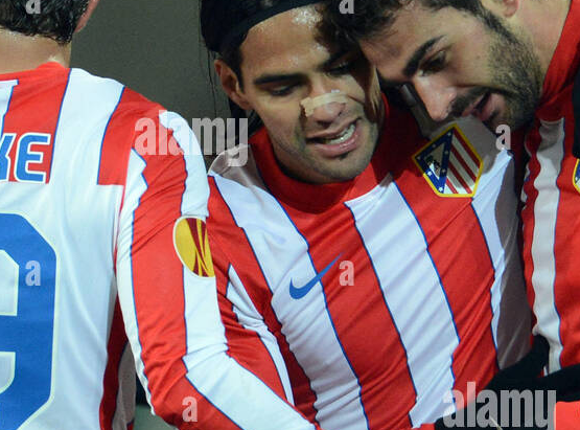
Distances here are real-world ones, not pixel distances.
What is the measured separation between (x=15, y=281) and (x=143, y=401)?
484 cm

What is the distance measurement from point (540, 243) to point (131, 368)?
78 centimetres

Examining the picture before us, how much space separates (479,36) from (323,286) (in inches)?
20.8

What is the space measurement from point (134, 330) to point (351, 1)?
985mm

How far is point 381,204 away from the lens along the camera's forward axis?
4369mm

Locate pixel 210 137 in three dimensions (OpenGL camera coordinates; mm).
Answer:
(-173, 168, -5535)

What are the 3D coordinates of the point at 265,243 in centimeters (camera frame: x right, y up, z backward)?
(-4, -5, -436)

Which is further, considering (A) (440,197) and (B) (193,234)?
(A) (440,197)

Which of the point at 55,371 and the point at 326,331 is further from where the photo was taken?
the point at 326,331

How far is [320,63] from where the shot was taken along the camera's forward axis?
4.30 meters

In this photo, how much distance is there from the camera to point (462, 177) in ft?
14.4

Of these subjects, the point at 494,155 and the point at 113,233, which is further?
the point at 494,155

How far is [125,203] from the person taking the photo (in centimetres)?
341

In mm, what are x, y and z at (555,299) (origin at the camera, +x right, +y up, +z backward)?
(421, -134, -4068)

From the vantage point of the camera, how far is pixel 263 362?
13.7 ft

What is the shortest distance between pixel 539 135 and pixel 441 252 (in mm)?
262

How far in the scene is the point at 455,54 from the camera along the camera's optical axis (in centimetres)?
410

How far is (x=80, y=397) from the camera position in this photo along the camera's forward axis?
11.3ft

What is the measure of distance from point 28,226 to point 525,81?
106 centimetres

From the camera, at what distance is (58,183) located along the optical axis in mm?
3395

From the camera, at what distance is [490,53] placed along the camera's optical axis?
13.4ft
